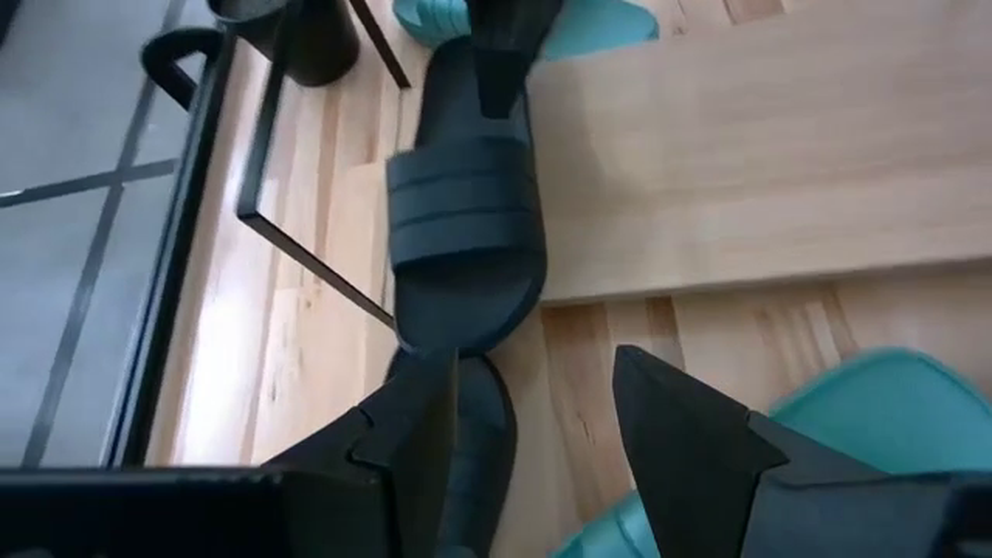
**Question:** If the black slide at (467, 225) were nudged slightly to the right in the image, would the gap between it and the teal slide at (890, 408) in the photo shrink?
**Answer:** Yes

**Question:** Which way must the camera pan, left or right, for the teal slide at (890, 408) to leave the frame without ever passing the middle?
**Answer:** Left

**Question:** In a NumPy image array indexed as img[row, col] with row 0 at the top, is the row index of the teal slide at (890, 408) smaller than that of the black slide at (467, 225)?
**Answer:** No

